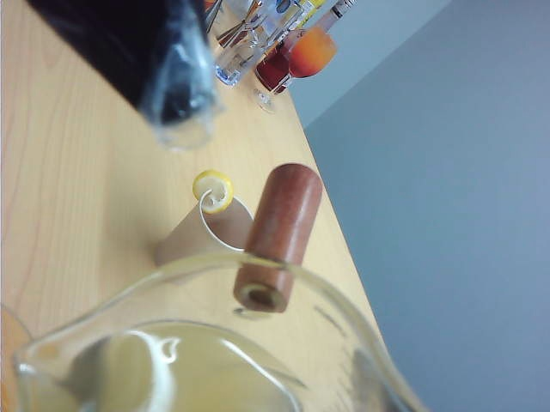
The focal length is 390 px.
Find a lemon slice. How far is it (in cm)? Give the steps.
Pixel: (210, 180)
Endpoints: (202, 171), (224, 208)
Apparent span = √((224 − 202)² + (208 − 171)²) = 43 px
True span ≈ 4.3 cm
Distance from the camera = focal length × true span ÷ apparent span = 390 × 4.3 ÷ 43 = 39.0 cm
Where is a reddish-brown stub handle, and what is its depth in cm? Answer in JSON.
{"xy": [293, 190], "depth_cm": 11.2}
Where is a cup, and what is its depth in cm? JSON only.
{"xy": [203, 232], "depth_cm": 36.1}
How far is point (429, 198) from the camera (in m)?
1.90
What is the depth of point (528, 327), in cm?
144.7
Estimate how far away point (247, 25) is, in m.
0.77
